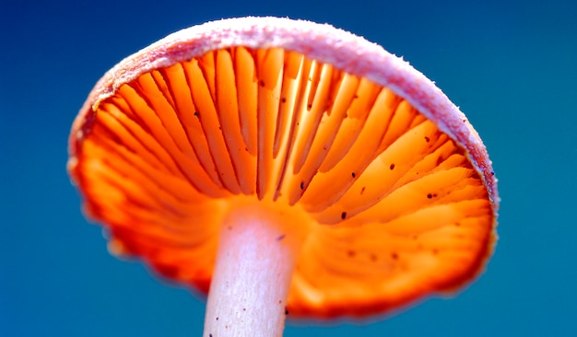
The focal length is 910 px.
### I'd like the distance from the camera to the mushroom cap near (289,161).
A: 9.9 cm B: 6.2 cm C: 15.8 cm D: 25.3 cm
B: 6.2 cm

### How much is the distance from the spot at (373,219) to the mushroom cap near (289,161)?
0.9 cm

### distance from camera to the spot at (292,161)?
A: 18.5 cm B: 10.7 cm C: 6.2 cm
C: 6.2 cm

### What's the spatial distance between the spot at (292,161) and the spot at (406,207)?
0.9 cm

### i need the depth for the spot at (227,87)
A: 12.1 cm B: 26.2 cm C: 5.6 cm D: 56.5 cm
C: 5.6 cm

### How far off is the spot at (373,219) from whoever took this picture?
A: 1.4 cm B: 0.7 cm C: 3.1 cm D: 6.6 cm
D: 6.6 cm

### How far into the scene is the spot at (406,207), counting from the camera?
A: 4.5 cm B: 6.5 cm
B: 6.5 cm

